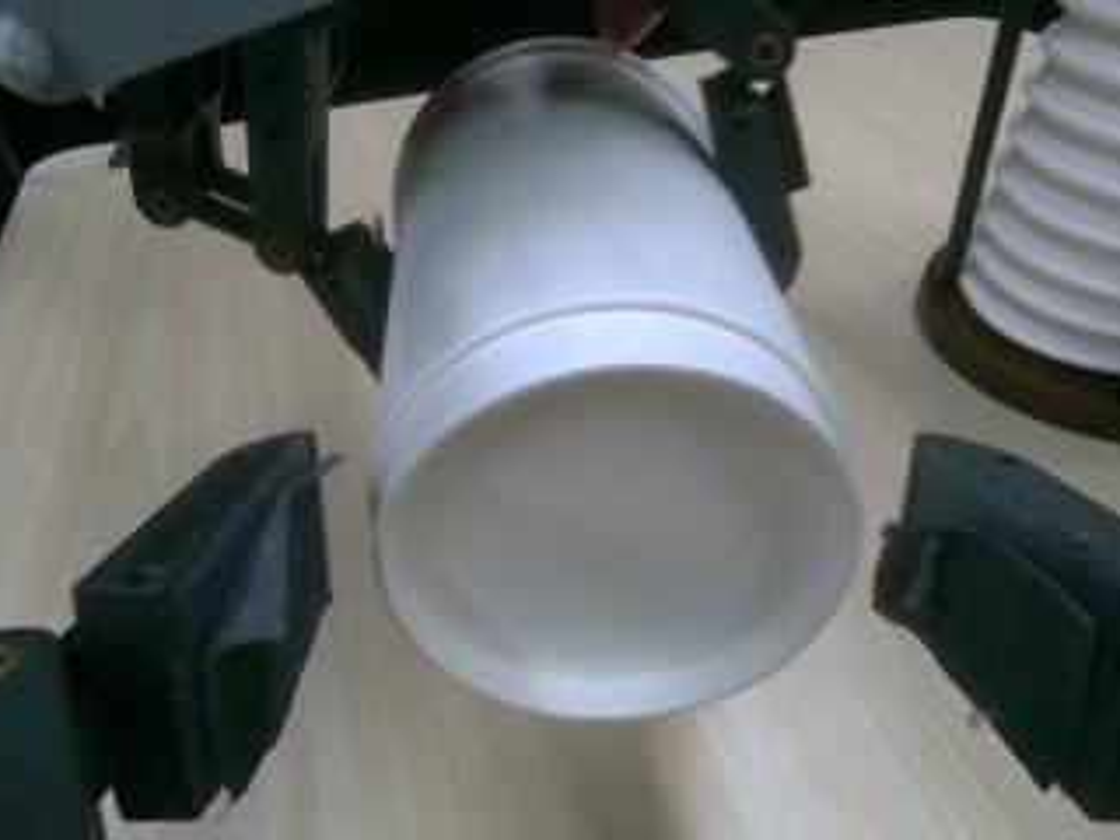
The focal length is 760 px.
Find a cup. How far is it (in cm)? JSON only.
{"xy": [607, 376], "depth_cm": 7.6}
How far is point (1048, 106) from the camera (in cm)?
20.3
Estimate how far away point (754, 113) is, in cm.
12.3
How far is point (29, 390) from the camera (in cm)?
25.2
